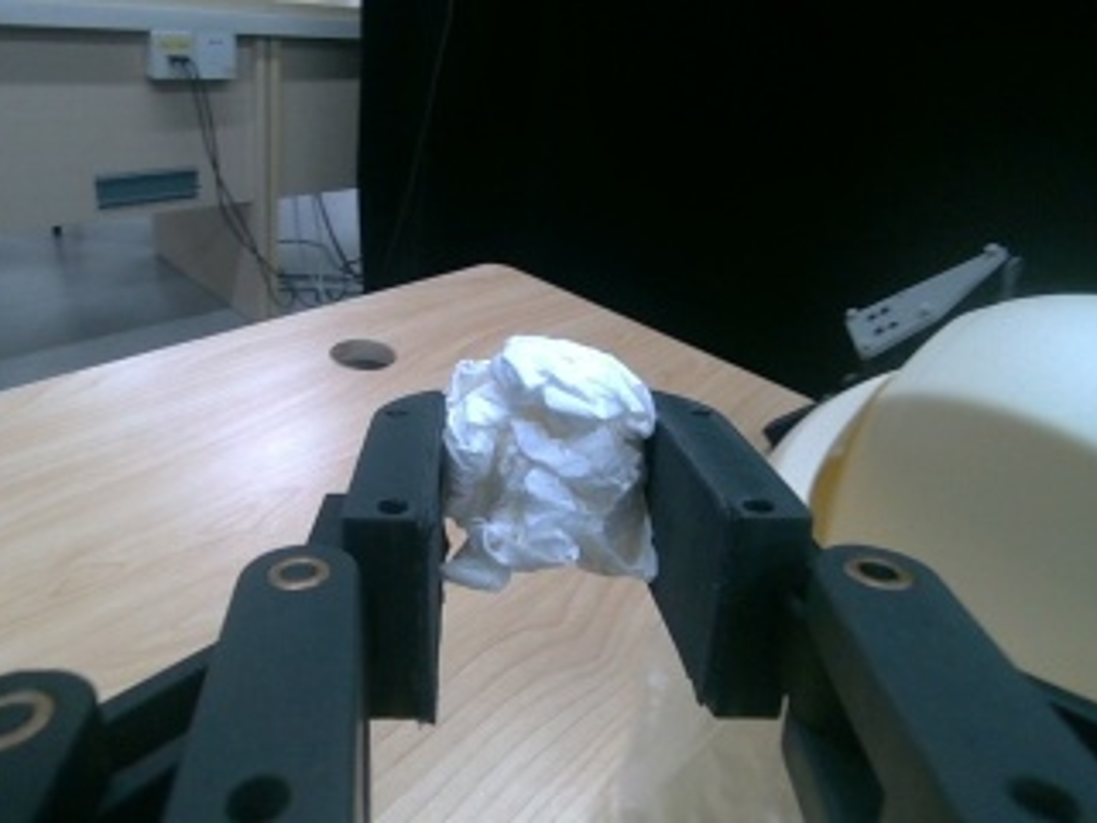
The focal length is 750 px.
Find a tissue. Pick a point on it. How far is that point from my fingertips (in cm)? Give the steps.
Where the fingertips would meet: at (526, 461), depth ≈ 11.4 cm
Tissue: at (550, 406), depth ≈ 9.3 cm
Forward = object depth − fingertip depth = 9.3 − 11.4 = -2.1 cm
Right of the fingertips ≈ 0.1 cm
Down from the fingertips ≈ -0.8 cm
Distance = √(forward² + right² + down²) = √((-2.1)² + 0.1² + (-0.8)²) = 2.2 cm
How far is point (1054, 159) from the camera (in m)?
0.793
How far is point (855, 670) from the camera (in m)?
0.059
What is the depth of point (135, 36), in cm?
132.2
